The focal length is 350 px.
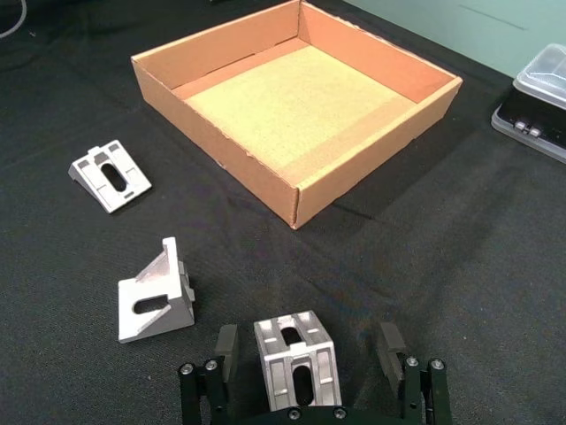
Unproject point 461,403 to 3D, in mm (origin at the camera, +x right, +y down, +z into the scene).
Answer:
(94, 100, 181)

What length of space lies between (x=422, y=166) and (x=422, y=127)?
40 mm

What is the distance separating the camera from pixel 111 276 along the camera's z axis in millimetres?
213

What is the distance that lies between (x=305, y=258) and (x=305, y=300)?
0.030m

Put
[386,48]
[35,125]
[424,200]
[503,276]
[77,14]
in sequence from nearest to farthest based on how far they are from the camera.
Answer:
[503,276] → [424,200] → [35,125] → [386,48] → [77,14]

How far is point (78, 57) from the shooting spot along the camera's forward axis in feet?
1.167

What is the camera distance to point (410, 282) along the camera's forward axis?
0.728ft

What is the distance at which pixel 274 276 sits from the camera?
0.219 meters

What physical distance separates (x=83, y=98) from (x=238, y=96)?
0.463 ft

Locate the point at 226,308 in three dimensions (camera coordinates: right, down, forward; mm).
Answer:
(-33, 56, 205)

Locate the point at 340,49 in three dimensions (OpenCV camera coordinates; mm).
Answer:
(63, -176, 371)

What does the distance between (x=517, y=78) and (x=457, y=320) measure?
21.8 centimetres

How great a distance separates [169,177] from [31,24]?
0.982 ft

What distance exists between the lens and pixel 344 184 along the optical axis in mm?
253

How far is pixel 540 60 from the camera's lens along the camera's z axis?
305 mm

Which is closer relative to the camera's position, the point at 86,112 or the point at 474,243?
the point at 474,243

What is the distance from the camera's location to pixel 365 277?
22.2 centimetres

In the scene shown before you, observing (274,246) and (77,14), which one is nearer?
(274,246)

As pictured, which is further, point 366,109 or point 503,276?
point 366,109

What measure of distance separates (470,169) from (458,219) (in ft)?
0.193

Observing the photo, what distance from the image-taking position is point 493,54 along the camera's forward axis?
626mm

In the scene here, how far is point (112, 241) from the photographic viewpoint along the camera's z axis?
0.228 m

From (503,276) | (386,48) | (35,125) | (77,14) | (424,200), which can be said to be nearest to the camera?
(503,276)
